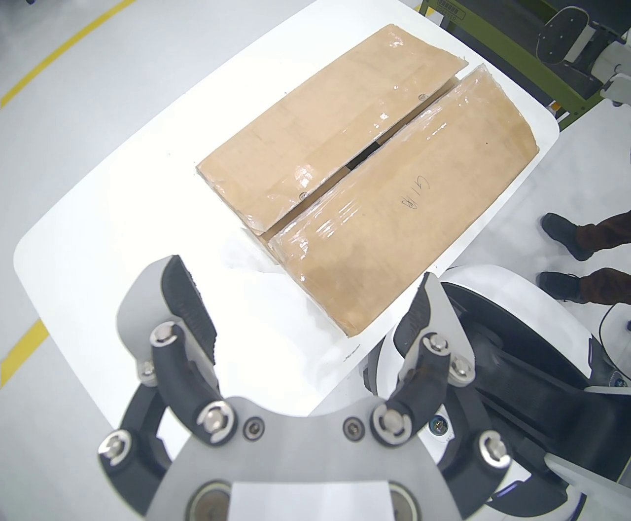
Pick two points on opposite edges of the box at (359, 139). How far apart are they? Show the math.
Actual size ≈ 23.7 cm
Opposite edges: (307, 81), (451, 242)
Size in pixels = √((451 − 307)² + (242 − 81)²) = 216 px
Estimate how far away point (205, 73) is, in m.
1.225
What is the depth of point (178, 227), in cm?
40.9
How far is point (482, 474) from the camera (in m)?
0.057
